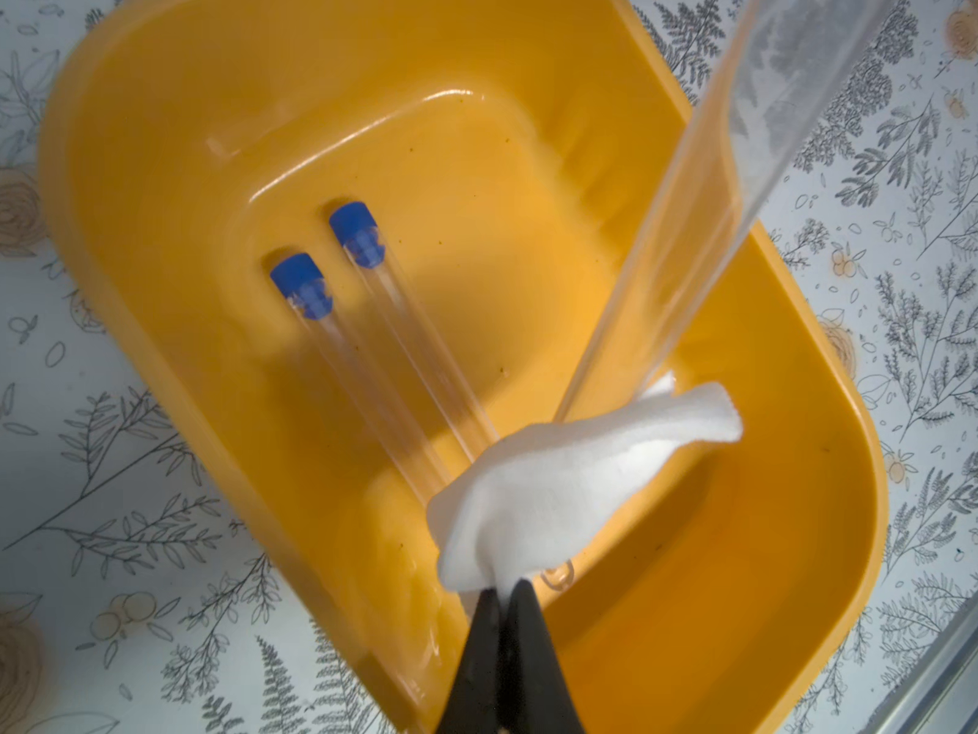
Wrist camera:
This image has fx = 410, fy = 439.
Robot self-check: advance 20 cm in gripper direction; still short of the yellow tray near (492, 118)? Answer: No
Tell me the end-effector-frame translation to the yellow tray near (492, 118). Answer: 0.3 cm left; 9.6 cm up; 14.2 cm forward
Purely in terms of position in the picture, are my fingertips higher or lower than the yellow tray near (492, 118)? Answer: Lower
